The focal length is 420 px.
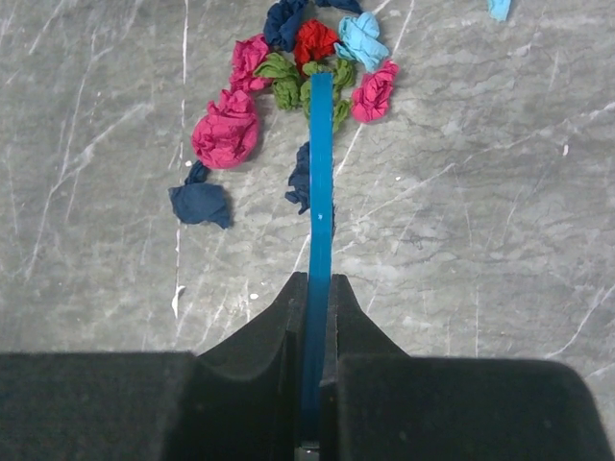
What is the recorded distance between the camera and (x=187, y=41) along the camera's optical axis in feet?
1.323

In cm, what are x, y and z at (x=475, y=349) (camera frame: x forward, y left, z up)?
(33.5, -13.9, -9.8)

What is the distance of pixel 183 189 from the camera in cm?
39.1

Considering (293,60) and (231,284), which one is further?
(231,284)

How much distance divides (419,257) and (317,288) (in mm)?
241

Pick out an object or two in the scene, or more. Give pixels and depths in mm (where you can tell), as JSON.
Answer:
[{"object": "brush", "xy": [318, 174]}, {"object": "scraps", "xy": [228, 134], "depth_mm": 370}, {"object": "table", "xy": [548, 192], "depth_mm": 309}]

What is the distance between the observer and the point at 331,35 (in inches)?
13.18

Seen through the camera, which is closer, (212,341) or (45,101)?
(212,341)

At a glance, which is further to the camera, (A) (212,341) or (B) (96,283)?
(B) (96,283)

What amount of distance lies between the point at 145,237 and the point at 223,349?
1.248ft

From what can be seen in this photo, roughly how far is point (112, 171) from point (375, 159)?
272 mm

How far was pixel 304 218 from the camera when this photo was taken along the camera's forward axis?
1.236 ft

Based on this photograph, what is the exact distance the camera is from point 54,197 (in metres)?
0.470

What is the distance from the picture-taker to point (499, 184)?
0.320 metres

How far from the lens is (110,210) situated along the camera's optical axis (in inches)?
17.57

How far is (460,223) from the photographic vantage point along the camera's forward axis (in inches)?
13.08

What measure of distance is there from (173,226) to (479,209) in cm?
28.7

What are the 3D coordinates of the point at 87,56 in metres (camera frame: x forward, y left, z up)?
(0.443, 0.226, 0.180)
